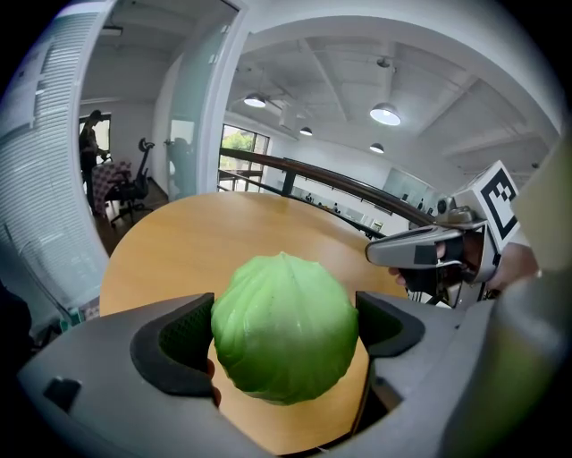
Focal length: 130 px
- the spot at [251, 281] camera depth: 7.6 centimeters
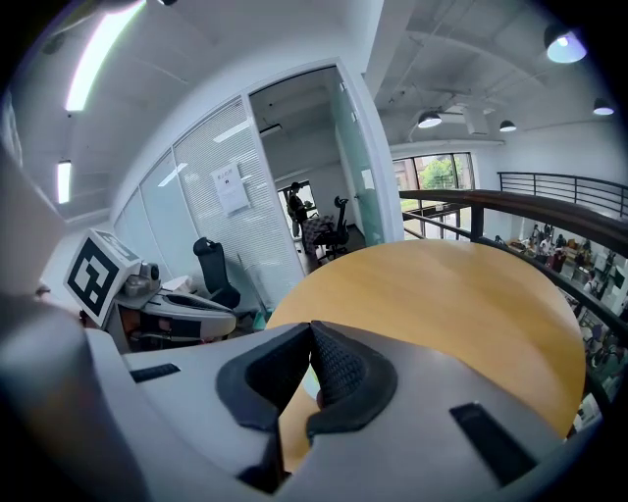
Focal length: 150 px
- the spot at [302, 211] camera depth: 318.6 centimeters
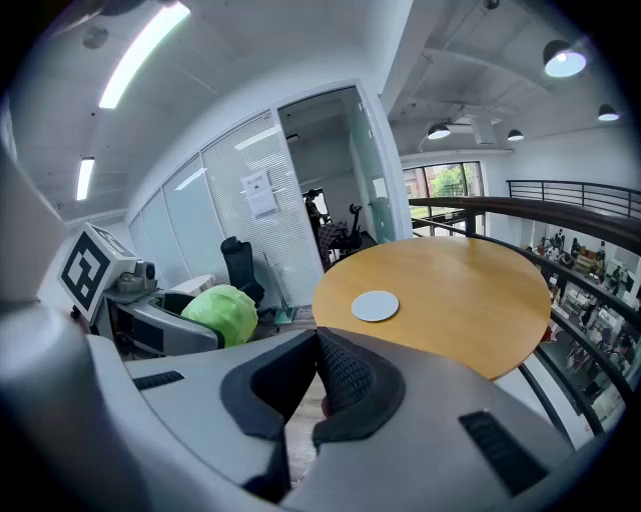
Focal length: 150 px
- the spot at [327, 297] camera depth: 61.6 centimeters
